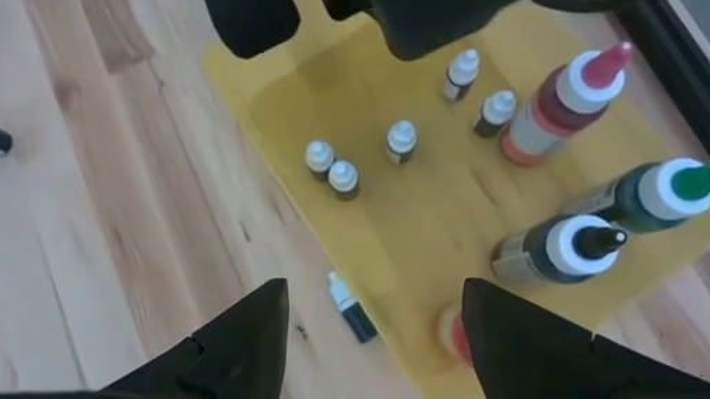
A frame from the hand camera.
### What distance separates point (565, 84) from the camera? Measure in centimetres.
23.2 centimetres.

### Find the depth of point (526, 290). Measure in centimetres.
29.7 centimetres.

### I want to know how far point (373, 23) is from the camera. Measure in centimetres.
34.3 centimetres.

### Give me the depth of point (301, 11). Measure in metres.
0.346 metres.

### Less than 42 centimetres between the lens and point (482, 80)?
Yes.

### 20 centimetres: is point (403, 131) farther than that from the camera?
Yes.

